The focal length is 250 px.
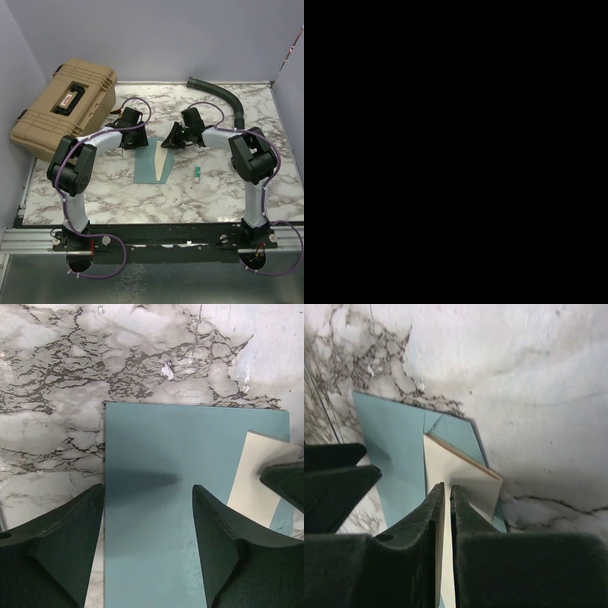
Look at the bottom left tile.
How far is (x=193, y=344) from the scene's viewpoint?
0.465 ft

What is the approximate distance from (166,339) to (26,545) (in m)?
0.12

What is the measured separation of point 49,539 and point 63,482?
73 mm

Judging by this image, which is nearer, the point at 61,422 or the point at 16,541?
the point at 16,541

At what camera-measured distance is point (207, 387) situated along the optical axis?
6.01 inches

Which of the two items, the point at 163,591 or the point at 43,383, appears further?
the point at 163,591

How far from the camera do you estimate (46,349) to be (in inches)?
4.81

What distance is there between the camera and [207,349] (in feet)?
0.48

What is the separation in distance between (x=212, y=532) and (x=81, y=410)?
9.2 centimetres

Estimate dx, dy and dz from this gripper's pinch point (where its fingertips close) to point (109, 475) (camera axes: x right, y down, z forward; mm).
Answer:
(-23, -9, 4)

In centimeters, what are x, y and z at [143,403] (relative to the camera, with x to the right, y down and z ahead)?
(-0.5, -3.0, 14.4)

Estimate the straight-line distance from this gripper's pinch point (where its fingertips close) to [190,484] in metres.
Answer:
0.04

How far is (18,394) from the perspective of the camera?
0.12m

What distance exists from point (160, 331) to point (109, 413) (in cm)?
5.2

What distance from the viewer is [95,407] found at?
13.8cm

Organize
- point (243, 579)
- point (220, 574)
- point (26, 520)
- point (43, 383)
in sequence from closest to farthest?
point (243, 579) < point (220, 574) < point (43, 383) < point (26, 520)

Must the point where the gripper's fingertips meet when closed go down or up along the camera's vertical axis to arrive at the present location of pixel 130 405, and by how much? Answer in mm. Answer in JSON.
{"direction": "up", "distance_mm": 49}

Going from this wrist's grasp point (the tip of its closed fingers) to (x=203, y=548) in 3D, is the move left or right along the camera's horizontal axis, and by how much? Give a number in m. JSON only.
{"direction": "right", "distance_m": 0.026}

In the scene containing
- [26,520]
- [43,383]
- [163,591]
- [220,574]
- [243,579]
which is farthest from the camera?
[163,591]

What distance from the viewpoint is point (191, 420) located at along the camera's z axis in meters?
0.16

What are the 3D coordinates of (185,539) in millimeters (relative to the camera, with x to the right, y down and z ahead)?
(26, 63, 185)

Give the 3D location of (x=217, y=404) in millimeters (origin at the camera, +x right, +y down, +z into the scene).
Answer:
(42, -33, 158)

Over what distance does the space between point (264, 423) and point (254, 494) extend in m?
0.06

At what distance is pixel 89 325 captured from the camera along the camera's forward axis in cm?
12.4

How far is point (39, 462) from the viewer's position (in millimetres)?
138

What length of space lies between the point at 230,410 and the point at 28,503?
0.449 ft

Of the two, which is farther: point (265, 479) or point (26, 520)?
point (265, 479)
